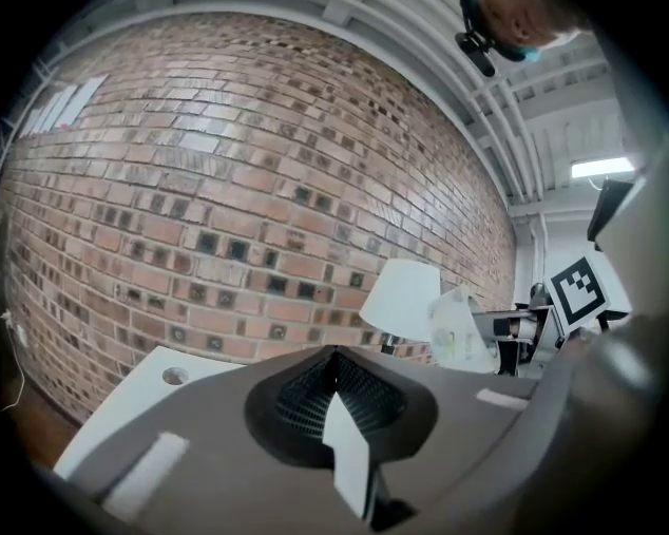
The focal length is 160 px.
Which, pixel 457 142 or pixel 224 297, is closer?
pixel 224 297

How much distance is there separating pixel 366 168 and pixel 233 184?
397 mm

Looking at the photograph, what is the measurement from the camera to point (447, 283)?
0.678 meters

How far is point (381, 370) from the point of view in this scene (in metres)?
0.071

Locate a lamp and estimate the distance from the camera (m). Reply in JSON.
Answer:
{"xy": [402, 298], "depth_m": 0.323}

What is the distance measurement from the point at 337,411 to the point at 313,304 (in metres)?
0.261

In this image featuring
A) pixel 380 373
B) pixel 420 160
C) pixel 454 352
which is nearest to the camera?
pixel 380 373

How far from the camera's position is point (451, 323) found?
0.433ft

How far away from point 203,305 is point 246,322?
0.365 feet

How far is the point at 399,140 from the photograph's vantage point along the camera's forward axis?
532 millimetres

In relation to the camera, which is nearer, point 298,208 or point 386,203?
point 298,208

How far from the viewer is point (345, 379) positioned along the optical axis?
0.298 feet

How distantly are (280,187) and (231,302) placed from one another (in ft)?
1.004

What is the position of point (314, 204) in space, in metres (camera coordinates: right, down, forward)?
(-0.052, -0.169, 0.404)

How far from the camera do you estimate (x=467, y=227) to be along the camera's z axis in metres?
0.772

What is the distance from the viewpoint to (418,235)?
573mm

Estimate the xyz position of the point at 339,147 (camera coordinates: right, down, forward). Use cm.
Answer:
(1.6, -37.4, 42.5)

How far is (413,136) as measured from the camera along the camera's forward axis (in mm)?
570

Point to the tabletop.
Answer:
(134, 395)
